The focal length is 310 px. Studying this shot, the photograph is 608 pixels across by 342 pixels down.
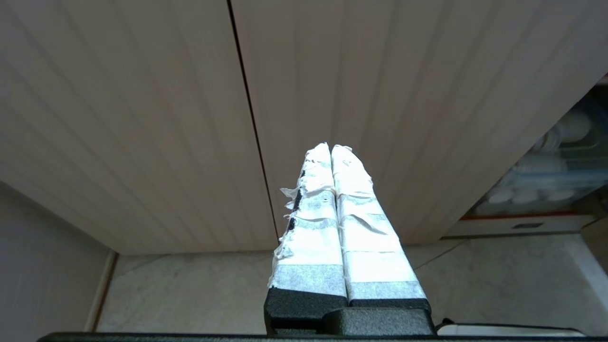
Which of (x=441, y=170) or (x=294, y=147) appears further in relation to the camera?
(x=441, y=170)

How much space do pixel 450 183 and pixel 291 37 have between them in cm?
40.1

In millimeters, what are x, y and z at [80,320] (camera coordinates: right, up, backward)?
(-526, -344, -724)

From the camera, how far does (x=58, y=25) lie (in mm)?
281

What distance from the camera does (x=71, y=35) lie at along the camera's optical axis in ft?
0.949

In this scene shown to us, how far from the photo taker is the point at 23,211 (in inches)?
22.95

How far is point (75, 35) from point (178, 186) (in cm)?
28.3

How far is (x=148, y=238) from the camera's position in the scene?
2.381 ft

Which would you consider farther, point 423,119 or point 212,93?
point 423,119

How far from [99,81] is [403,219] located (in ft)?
1.962

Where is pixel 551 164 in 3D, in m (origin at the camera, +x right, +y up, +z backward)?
(0.549, 0.024, -0.680)

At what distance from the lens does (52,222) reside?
0.650 meters

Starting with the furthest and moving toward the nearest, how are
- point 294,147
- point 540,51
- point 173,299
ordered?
1. point 173,299
2. point 294,147
3. point 540,51

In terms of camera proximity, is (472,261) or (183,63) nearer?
(183,63)

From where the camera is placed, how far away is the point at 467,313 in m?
0.775

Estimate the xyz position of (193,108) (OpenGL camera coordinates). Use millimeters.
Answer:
(-134, 81, -375)

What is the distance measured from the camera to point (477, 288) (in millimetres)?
808

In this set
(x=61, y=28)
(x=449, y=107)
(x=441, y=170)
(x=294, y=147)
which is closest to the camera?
(x=61, y=28)

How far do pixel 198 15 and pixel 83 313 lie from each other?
78.7 centimetres

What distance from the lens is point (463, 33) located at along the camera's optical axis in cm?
30.2

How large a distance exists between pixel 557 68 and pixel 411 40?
18.1 cm

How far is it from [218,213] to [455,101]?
0.462 metres

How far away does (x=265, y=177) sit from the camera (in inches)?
20.38
